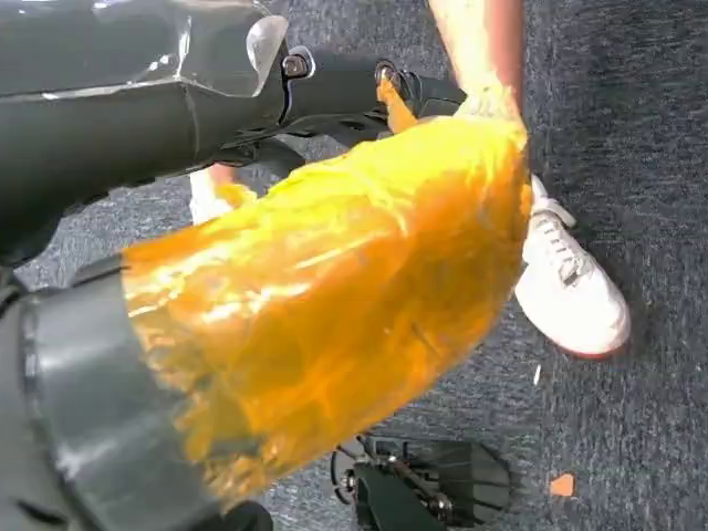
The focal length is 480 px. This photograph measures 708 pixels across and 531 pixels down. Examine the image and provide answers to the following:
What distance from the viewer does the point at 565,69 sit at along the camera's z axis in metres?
0.655

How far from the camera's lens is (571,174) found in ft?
2.048

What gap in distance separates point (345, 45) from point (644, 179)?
509 millimetres

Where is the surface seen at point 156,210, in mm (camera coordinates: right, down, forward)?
(-386, -107, 936)

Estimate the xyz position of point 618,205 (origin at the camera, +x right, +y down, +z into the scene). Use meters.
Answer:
(0.327, -0.074, 0.593)

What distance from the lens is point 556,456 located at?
0.568 m

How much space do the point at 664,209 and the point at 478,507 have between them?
16.64 inches

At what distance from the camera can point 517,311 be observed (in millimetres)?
620

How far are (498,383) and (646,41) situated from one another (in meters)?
0.481

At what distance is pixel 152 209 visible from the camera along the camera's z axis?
94.1cm

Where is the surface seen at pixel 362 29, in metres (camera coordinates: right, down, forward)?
(0.014, -0.396, 0.806)

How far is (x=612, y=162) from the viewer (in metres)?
0.607

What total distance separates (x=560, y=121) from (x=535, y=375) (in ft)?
1.106

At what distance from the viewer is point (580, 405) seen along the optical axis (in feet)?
1.863

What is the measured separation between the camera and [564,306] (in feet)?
1.706

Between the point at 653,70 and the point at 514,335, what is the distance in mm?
380

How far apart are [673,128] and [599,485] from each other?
434 mm

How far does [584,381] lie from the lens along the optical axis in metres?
0.571
